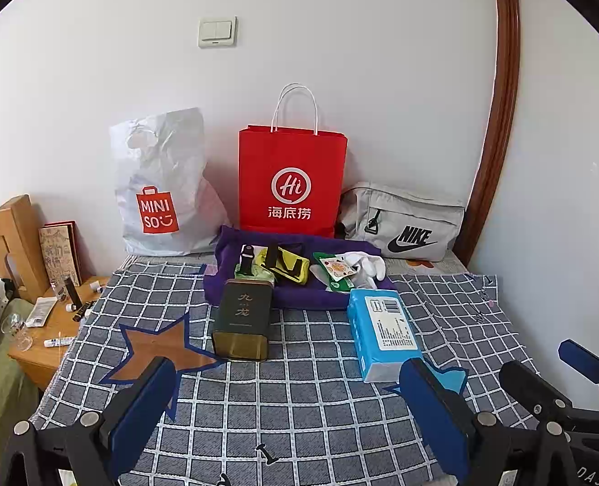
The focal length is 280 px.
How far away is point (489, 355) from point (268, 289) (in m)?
0.453

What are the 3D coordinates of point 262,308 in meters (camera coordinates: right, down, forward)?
(-0.055, 0.097, 0.404)

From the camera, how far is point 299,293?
484 mm

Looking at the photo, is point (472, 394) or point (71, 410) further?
point (472, 394)

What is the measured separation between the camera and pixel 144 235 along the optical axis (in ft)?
1.782

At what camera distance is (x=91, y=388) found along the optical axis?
277 millimetres

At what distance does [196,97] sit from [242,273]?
17.71 inches

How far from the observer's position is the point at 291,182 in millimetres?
603

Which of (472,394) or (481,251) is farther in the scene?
(481,251)

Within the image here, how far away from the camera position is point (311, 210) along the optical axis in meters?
0.641

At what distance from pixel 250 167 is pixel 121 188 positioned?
0.285 meters

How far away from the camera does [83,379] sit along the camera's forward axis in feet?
0.934

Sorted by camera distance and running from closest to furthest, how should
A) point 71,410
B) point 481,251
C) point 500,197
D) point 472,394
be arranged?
point 71,410 → point 472,394 → point 500,197 → point 481,251

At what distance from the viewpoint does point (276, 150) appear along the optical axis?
22.31 inches

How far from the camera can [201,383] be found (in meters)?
0.334

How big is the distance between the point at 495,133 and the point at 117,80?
1.064 meters

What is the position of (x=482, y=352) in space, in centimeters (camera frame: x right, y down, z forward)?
(36.5, 20.1, 43.4)
